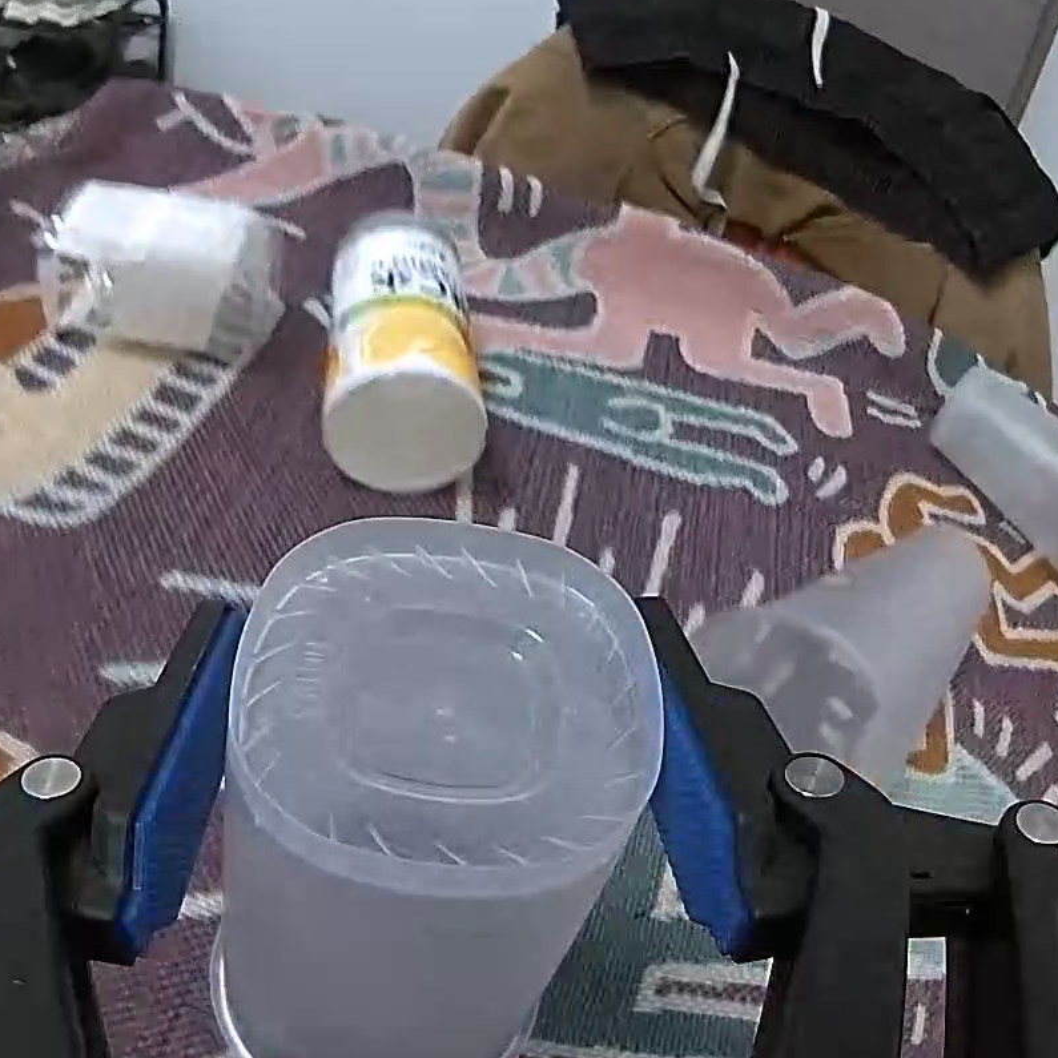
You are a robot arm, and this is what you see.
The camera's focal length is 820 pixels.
After a horizontal flip of the image, would the wrapped roll sit on the left side of the translucent cup? no
Working leftmost-first in the camera view, which should be grasped before the other, the wrapped roll or the translucent cup? the wrapped roll
If the translucent cup were moved to exactly where the wrapped roll is, would it look smaller in the photo? yes
